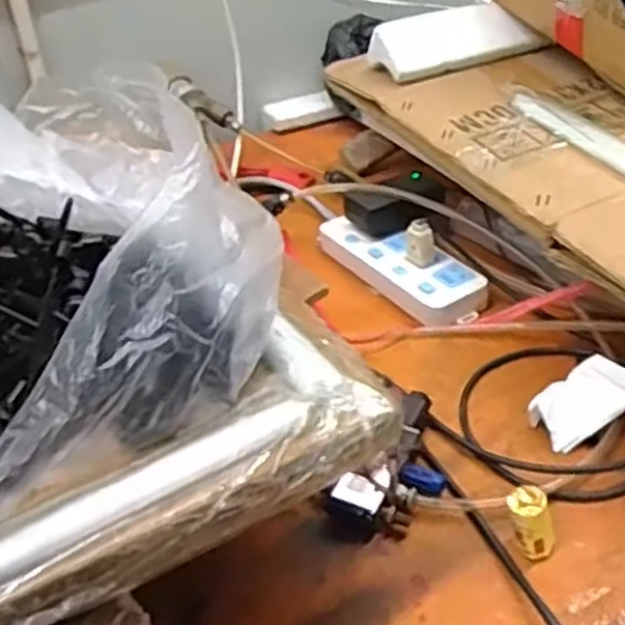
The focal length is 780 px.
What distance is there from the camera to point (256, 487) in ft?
1.377

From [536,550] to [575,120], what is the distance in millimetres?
395

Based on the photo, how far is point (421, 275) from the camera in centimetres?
74.3

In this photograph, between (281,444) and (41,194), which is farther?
(41,194)

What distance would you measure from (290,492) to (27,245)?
221 mm

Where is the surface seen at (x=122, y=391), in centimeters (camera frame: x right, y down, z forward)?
(-9.1, 3.7, 41.2)

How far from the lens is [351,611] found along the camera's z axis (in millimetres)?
506

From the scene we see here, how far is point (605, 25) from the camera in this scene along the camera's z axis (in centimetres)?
69.0

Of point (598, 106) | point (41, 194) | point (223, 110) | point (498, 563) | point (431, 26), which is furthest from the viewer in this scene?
point (223, 110)

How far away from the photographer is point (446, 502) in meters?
0.552

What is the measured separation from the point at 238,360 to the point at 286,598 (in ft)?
0.536

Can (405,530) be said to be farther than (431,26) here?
No

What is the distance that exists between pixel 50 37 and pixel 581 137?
0.683 metres

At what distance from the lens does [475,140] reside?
2.346 feet

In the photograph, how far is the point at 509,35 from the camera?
829 millimetres

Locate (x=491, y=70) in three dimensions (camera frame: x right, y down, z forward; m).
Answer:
(0.198, -0.267, 0.821)

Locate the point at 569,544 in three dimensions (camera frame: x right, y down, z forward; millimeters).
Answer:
(169, 151, 510)

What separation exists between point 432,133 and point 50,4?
0.534 m

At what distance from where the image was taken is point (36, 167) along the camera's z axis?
1.841 ft

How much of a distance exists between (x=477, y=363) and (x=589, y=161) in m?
0.204

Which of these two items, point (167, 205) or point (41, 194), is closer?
point (167, 205)

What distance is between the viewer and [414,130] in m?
0.759

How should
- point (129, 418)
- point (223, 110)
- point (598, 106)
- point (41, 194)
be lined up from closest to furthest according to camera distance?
1. point (129, 418)
2. point (41, 194)
3. point (598, 106)
4. point (223, 110)
